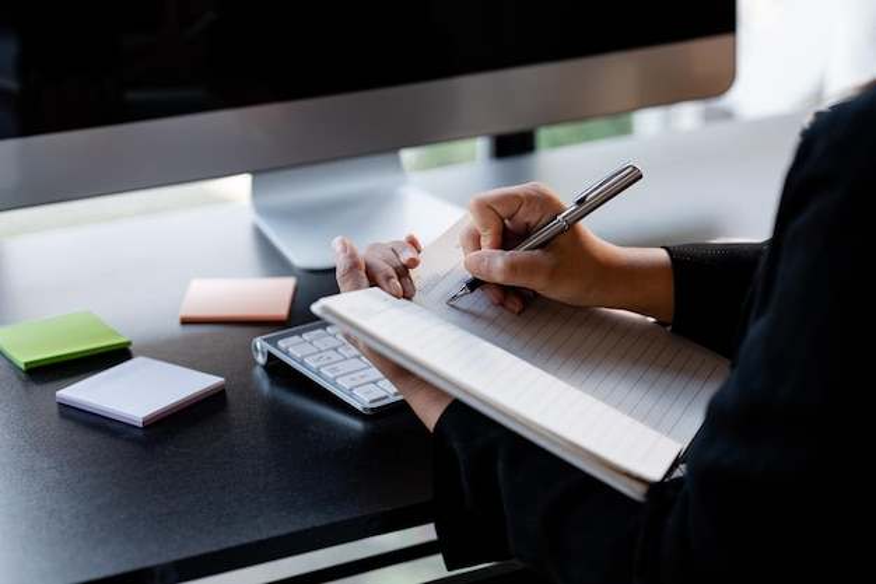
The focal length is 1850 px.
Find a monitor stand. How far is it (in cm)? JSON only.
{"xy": [344, 206], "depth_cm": 140.7}
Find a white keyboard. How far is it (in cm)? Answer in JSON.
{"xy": [329, 364], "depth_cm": 110.4}
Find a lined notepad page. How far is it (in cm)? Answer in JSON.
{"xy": [503, 383], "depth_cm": 94.4}
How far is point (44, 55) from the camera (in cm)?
122.9
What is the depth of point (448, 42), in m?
1.366
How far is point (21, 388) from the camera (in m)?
1.129
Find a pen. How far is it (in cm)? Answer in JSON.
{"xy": [568, 216], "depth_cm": 108.8}
